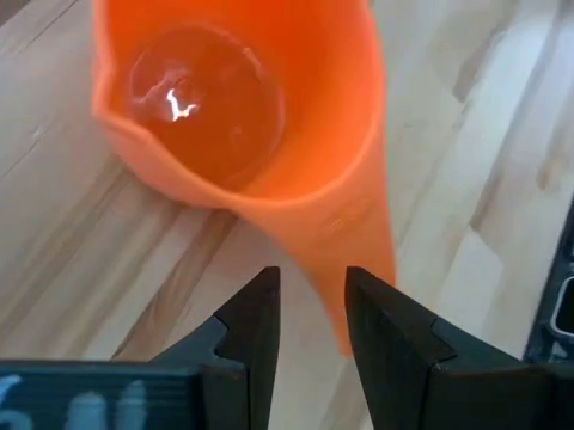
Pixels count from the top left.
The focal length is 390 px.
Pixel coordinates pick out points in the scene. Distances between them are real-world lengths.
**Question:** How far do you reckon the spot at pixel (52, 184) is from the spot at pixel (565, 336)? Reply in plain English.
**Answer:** It's about 29.6cm.

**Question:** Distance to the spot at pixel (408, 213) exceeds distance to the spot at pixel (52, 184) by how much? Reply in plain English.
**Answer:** by 8.3cm

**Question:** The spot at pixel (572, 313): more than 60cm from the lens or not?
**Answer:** No

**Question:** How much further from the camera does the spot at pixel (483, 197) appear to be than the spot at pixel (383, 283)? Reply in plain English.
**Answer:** 14.6cm behind.

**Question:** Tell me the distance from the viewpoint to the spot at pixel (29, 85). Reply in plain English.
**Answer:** Looks like 12.0cm.

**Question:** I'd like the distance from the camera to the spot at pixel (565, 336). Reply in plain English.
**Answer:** 24.8cm.

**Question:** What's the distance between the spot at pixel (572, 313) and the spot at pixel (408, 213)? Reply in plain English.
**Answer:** It's about 14.5cm.

